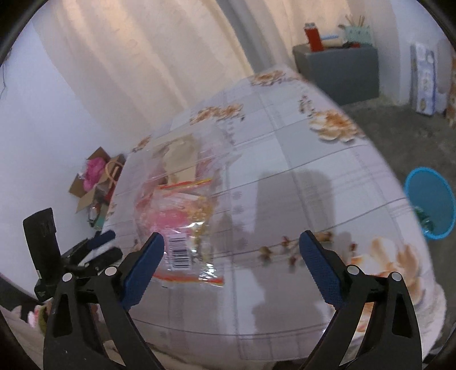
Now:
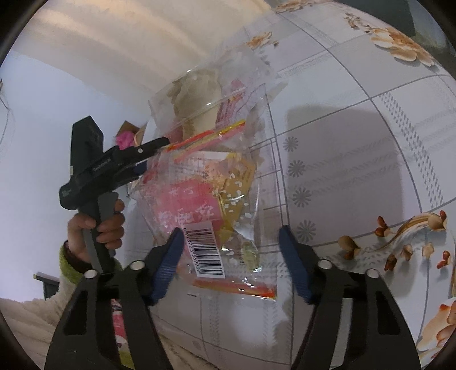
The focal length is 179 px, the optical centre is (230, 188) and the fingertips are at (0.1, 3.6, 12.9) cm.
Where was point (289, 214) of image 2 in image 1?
[231, 235]
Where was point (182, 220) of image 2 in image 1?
[167, 232]
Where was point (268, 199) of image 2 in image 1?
[220, 226]
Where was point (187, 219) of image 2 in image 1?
[170, 231]
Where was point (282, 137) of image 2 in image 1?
[232, 190]
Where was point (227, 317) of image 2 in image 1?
[189, 302]
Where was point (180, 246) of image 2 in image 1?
[160, 250]
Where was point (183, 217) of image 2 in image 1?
[167, 230]
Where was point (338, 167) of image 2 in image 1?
[263, 209]
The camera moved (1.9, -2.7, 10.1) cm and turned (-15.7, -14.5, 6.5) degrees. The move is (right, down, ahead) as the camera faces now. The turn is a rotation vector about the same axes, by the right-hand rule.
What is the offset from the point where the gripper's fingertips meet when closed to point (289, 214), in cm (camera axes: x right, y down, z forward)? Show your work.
In image 1: (231, 235)
Lens distortion: small
Without the rotation = (231, 235) rotated by (15.7, 14.5, -6.5) degrees = (279, 183)
Parallax in y = 183 - 214 = -31 px
Pixels from centre = 183 - 188 = -5 px
Depth = (focal length * move down - pixels from centre * move ahead) / parallax = (179 * (-2.7) - (-5) * 10.1) / (-31) = (-483.3 - (-50.5)) / (-31) = -432.8 / (-31) = 14.0 cm
Right of the camera: about 4.7 cm
Down from the camera: about 2.2 cm
From the fingertips = (right, down, depth) - fingertips = (4.7, 2.2, 14.0) - (0.1, 3.6, 12.9) = (4.6, -1.4, 1.1) cm
Between the fingers? maybe
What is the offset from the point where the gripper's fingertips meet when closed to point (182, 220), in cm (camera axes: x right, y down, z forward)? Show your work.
In image 1: (167, 232)
Lens distortion: too large to triangulate
Estimated depth: about 15.0 cm
Right of the camera: about -4.2 cm
Down from the camera: about 2.8 cm
From the fingertips = (right, down, depth) - fingertips = (-4.2, 2.8, 15.0) - (0.1, 3.6, 12.9) = (-4.3, -0.8, 2.1) cm
Between the fingers? no
